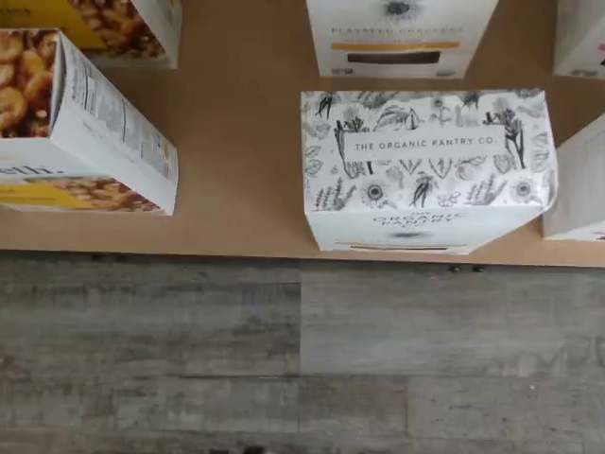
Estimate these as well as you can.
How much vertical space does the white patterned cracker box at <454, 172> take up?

19.2 centimeters

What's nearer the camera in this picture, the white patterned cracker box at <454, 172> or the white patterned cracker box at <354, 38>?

the white patterned cracker box at <454, 172>

